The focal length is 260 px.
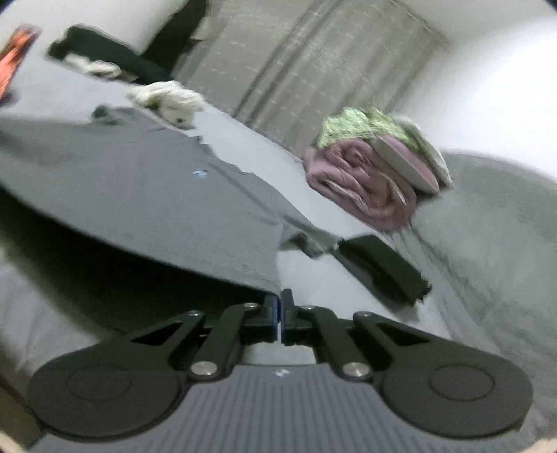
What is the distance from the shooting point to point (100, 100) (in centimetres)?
50.3

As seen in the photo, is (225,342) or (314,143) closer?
(225,342)

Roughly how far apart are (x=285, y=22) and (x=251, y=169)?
2.251 metres

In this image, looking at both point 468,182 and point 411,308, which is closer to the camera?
point 411,308

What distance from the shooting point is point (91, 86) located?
55.7 centimetres

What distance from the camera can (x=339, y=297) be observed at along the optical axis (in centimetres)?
40.3

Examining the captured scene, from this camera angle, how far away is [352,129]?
108.1cm

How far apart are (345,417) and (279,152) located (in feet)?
4.736

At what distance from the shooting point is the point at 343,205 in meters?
1.061

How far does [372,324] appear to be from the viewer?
3.10 inches

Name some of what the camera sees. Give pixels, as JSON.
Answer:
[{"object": "T-shirt", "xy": [146, 195]}]

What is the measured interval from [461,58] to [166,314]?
3005mm

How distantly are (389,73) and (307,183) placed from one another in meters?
2.031

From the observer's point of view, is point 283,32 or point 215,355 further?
point 283,32

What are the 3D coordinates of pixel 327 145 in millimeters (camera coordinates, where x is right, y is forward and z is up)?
(211, 1095, 382)

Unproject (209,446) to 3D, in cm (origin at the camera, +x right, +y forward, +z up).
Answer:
(-1.2, 3.2, -3.7)

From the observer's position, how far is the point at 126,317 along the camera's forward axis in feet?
0.535

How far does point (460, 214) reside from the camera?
2.776 ft
